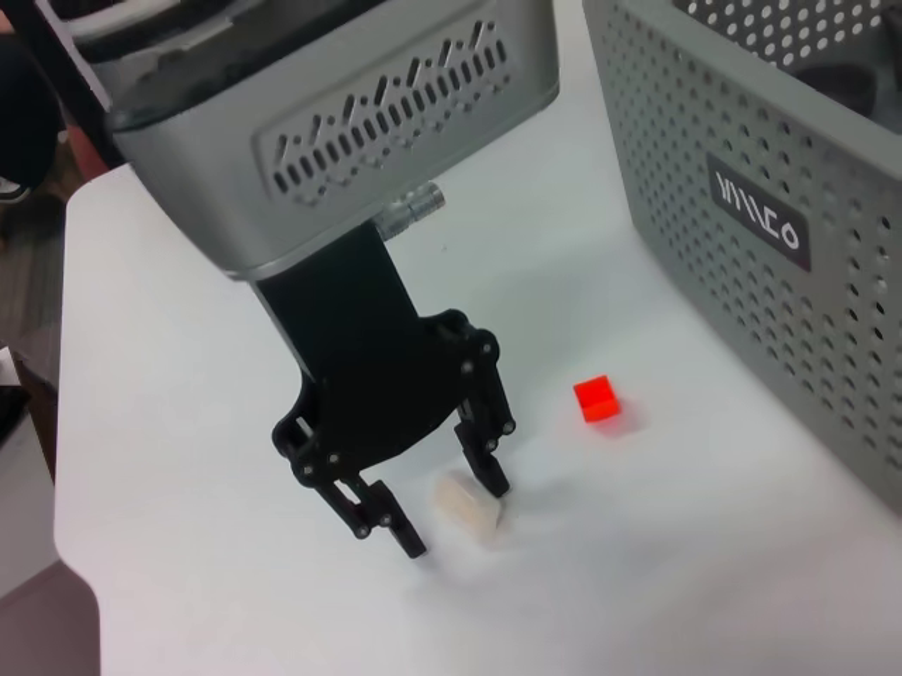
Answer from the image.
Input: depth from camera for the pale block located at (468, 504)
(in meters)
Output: 0.366 meters
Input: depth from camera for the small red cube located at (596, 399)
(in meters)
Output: 0.371 meters
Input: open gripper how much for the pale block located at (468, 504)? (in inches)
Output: 0.8 inches
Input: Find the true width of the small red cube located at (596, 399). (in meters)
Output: 0.016 meters
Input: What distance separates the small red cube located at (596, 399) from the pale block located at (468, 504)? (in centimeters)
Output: 7.2 centimeters
